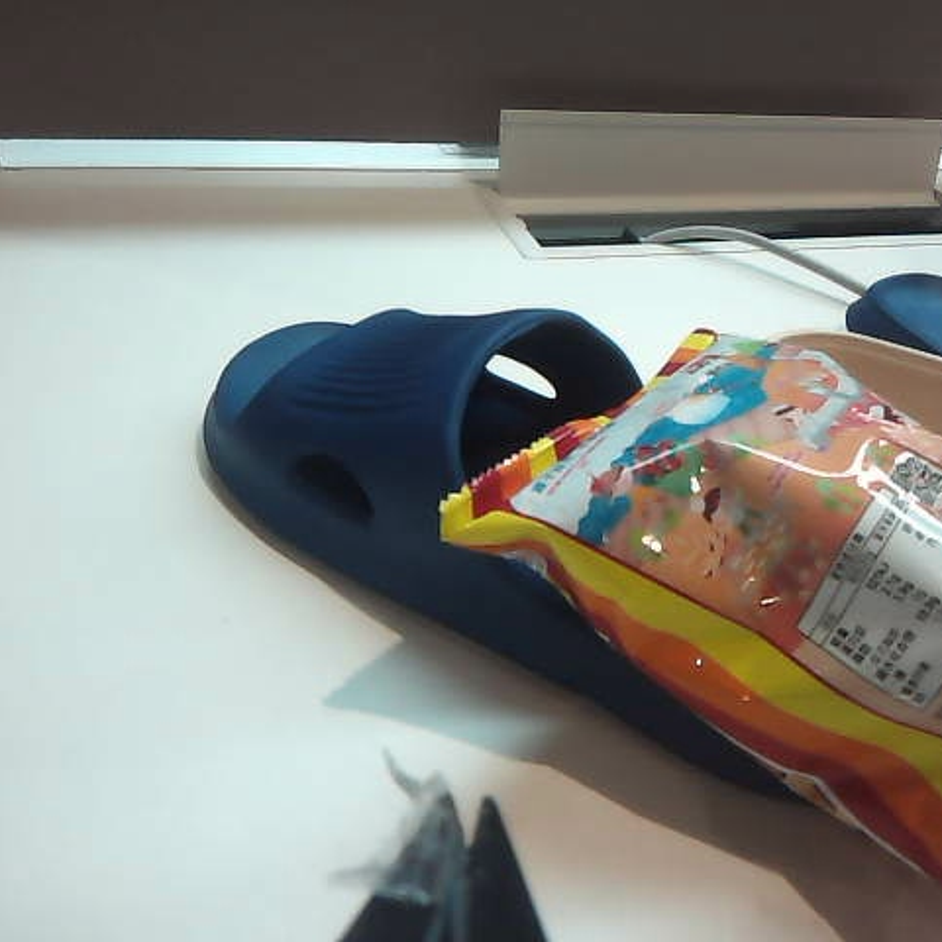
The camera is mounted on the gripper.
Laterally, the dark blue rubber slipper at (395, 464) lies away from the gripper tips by 3.8 centimetres left.
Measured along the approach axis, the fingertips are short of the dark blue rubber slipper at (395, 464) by 17.0 centimetres.
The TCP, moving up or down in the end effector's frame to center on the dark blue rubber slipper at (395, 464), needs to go 4.7 centimetres down.
